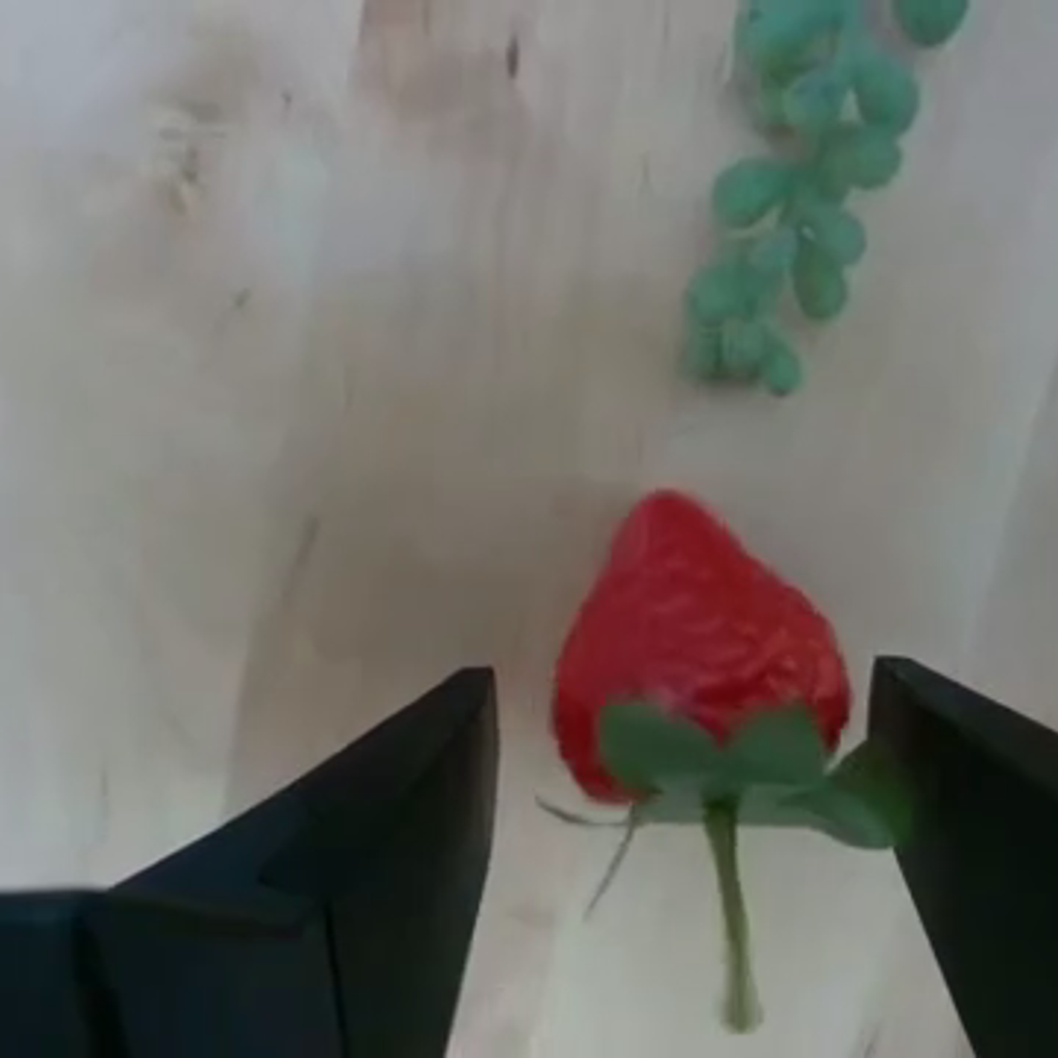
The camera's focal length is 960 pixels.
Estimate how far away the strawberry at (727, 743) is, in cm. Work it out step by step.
Physical size ≈ 2.5 cm
Opposite edges: (632, 804), (846, 669)
Size in pixels = √((846 − 632)² + (804 − 669)²) = 253 px
Distance = focal length × physical size ÷ size in pixels = 960 × 2.5 ÷ 253 = 9.5 cm
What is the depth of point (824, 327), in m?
0.113
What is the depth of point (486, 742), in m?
0.096
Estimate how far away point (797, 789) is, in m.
0.086
